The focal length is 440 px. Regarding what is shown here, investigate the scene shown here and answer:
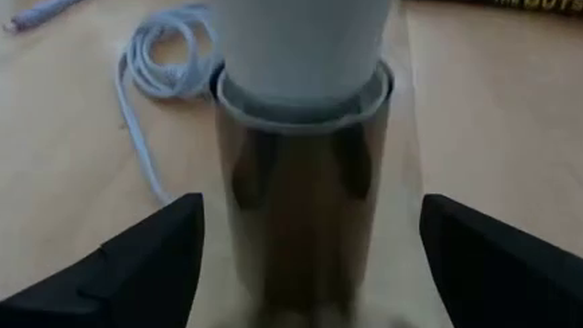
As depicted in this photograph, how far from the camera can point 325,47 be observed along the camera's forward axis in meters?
0.076

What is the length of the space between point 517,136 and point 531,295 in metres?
0.152

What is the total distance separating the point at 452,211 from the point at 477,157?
10.8 cm

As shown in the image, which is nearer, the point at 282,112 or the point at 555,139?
the point at 282,112

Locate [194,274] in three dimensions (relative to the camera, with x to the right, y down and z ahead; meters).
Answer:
(-0.022, 0.024, 0.096)

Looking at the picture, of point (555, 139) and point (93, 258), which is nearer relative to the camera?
point (93, 258)

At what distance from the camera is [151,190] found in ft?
0.593

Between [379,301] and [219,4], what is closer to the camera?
[219,4]

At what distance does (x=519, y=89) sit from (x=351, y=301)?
0.535 ft

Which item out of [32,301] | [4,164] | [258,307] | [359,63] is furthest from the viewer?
[4,164]

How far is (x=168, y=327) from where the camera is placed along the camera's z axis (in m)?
0.082

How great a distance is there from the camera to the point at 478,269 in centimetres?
8.4

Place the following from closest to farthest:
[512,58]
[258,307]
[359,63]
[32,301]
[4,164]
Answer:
[32,301]
[359,63]
[258,307]
[4,164]
[512,58]

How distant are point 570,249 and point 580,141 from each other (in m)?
0.069

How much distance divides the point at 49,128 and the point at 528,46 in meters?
0.283

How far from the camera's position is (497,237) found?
0.082 metres

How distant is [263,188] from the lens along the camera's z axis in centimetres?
9.9

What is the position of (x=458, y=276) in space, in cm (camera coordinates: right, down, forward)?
(3.4, 2.3, 9.1)

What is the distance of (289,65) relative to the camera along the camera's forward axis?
0.078 m

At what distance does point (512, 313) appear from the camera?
0.075 m

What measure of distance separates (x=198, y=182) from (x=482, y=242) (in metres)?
0.126

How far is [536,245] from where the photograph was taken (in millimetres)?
79

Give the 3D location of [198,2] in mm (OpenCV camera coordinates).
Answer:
(-77, -132, 345)
